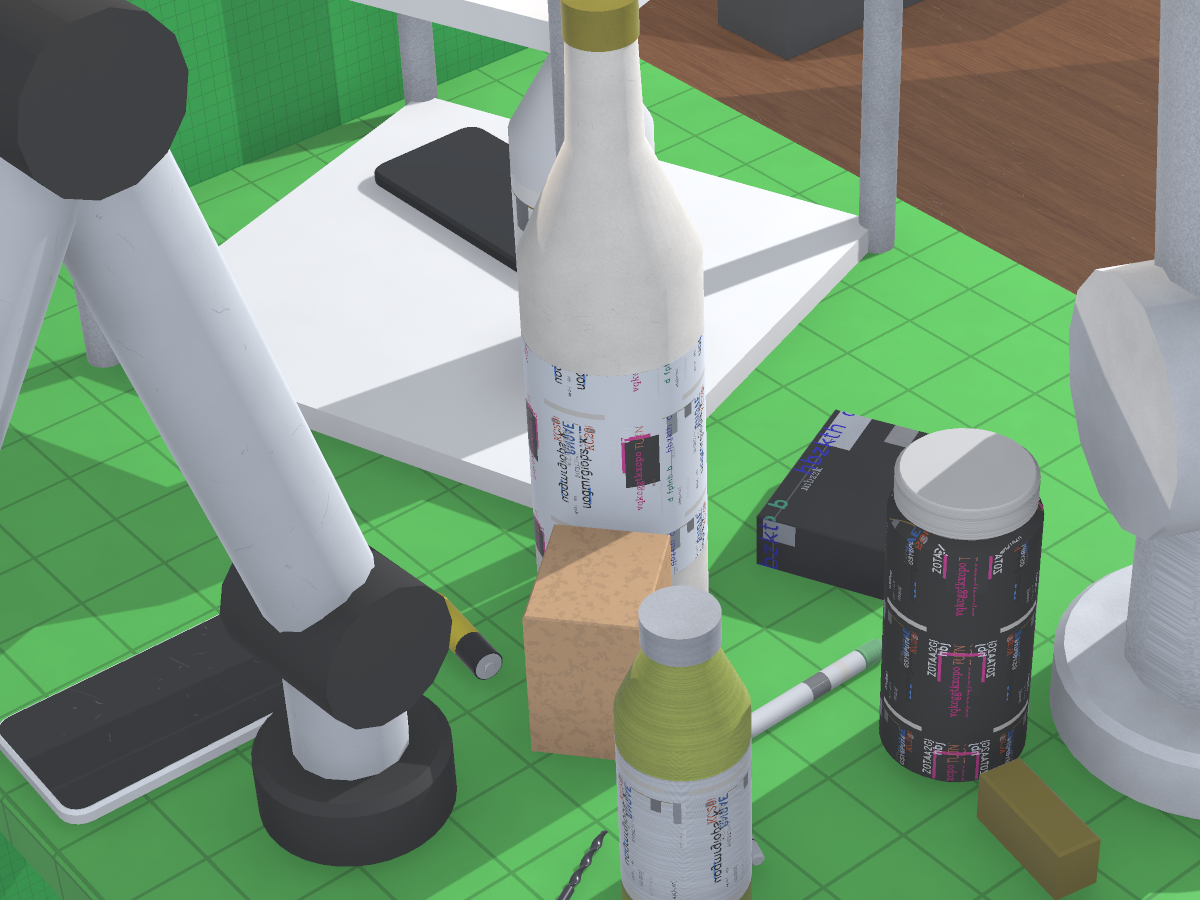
What's the distance from my viewpoint to the box at 835,505?

1180 millimetres

Relative to the camera, is the block at 1038,828 farther off than the surface at 276,347?

no

Estimate the camera's range to the surface at 457,297.

1356 millimetres

What's the camera depth reading for the bottle at 614,314?

1039 millimetres

